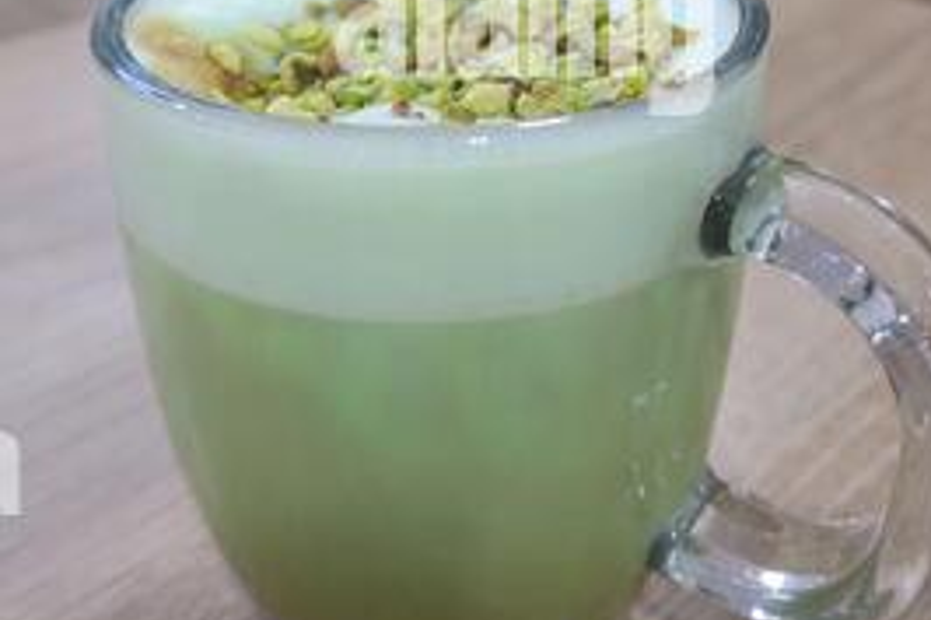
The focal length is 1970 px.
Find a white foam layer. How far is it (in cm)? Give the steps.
Location: (411, 176)
Edge pixels: (117, 141), (719, 176)
Apparent span = √((719 - 117)² + (176 - 141)²) = 603 px
Real span ≈ 7.7 cm
Distance from the camera = focal length · real span / apparent span = 1970 · 7.7 / 603 = 25.2 cm
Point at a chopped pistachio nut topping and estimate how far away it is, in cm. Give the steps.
Location: (432, 50)
Edge pixels: (152, 64), (691, 36)
Apparent span = √((691 - 152)² + (64 - 36)²) = 540 px
Real span ≈ 7.7 cm
Distance from the camera = focal length · real span / apparent span = 1970 · 7.7 / 540 = 28.1 cm
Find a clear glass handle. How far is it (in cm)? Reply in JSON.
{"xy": [918, 383], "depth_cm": 25.5}
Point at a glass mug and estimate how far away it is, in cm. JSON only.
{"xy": [509, 348], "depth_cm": 25.8}
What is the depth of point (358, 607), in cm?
28.0
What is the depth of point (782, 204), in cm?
26.2
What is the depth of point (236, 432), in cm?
27.3
